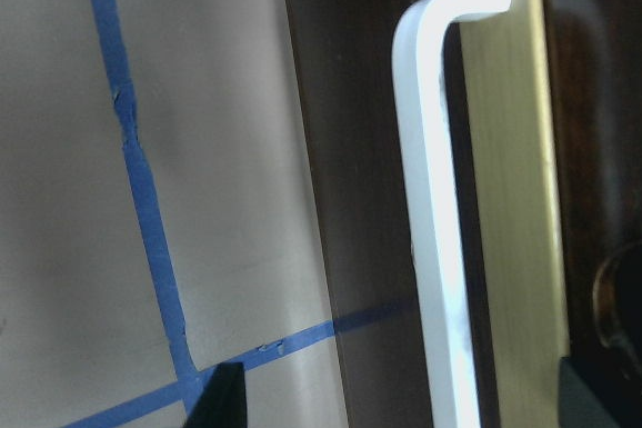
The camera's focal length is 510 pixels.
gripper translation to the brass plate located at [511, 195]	right: 3.0 cm / up: 5.7 cm / back: 1.3 cm
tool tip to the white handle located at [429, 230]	5.4 cm
